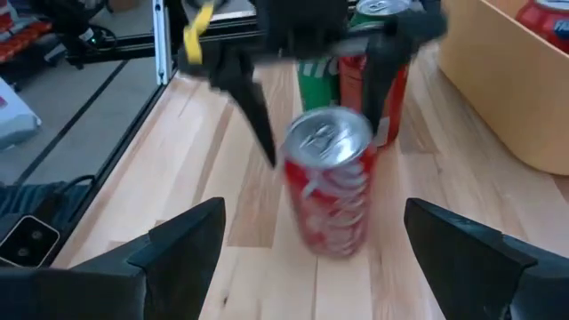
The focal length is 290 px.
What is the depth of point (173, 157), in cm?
37.8
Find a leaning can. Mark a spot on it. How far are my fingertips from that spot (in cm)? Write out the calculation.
Where the fingertips would meet: at (316, 211), depth ≈ 10.9 cm
Leaning can: at (329, 178), depth ≈ 17.8 cm
Forward = object depth - fingertip depth = 17.8 - 10.9 = 6.9 cm
Right of the fingertips ≈ 1.5 cm
Down from the fingertips ≈ -0.9 cm
Distance = √(forward² + right² + down²) = √(6.9² + 1.5² + (-0.9)²) = 7.1 cm
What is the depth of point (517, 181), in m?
0.276
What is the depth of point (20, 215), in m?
0.277
